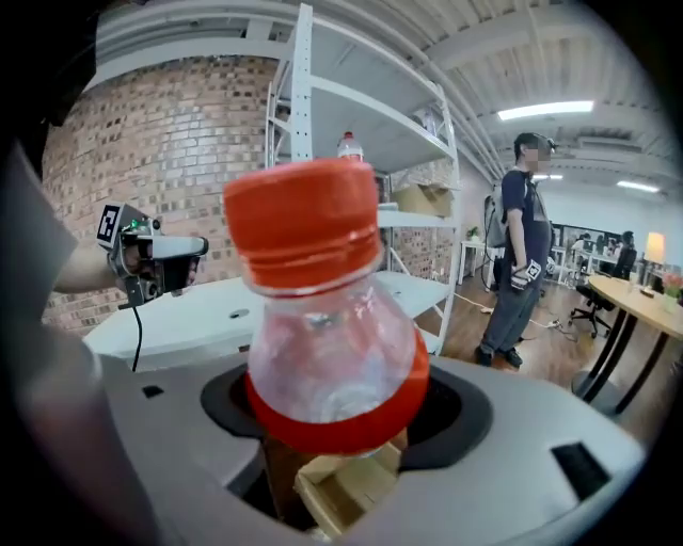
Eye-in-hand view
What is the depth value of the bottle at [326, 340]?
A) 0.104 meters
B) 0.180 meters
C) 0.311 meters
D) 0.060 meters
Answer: D
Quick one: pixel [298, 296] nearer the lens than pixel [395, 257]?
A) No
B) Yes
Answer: B
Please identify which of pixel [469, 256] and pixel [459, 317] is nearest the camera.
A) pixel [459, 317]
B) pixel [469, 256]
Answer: A
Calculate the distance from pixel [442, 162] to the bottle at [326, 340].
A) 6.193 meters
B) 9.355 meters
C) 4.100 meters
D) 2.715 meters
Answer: D
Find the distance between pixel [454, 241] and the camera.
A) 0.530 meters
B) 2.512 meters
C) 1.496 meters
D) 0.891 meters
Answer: D
